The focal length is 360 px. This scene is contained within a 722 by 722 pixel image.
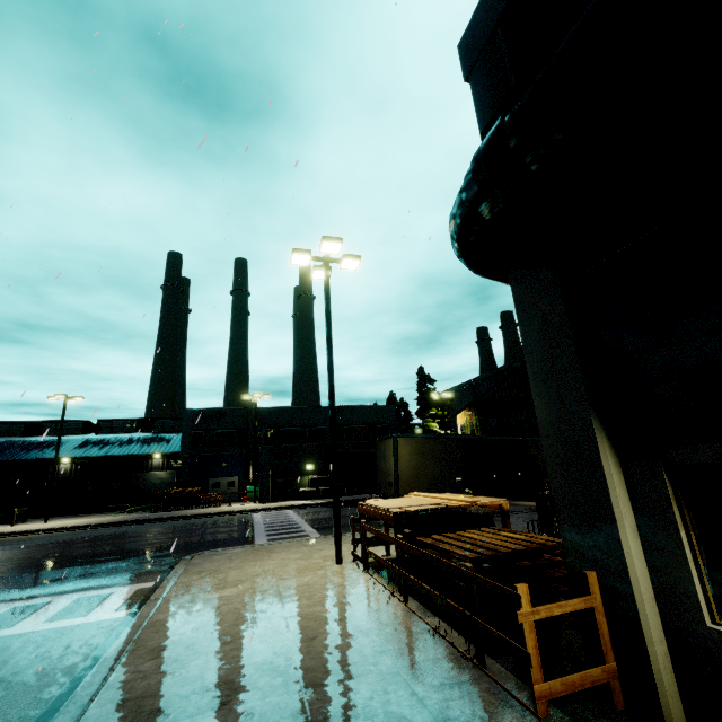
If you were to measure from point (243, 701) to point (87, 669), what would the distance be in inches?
131

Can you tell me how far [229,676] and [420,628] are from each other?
2931mm

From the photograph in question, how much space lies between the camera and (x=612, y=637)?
4.17 meters

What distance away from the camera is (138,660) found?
18.0 feet

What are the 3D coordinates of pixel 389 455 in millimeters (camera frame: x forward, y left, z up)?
(17188, -1370, -4485)

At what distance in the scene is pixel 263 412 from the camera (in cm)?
4209

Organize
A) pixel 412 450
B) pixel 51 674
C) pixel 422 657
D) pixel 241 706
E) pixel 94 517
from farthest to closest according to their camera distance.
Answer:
pixel 94 517 > pixel 412 450 > pixel 51 674 > pixel 422 657 > pixel 241 706

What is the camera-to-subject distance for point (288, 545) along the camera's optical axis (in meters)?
13.3

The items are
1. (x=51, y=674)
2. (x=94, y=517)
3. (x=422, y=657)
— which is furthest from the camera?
(x=94, y=517)

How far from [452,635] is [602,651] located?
2.21 metres

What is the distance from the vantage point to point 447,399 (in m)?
69.8

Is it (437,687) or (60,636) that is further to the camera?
(60,636)

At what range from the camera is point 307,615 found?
6.77 m

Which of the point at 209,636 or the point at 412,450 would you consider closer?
the point at 209,636

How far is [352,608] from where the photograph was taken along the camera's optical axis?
22.8ft

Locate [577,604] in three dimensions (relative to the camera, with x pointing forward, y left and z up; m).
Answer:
(4.16, -2.49, -2.80)

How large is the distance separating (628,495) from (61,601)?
13006 mm

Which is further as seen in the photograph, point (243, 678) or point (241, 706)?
point (243, 678)

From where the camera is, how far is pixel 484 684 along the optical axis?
4344 mm

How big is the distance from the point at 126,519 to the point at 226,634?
85.7ft

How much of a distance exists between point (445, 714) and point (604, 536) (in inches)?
104

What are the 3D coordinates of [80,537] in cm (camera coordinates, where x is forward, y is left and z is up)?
(2083, 1617, -1019)

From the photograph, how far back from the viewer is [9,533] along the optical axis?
925 inches
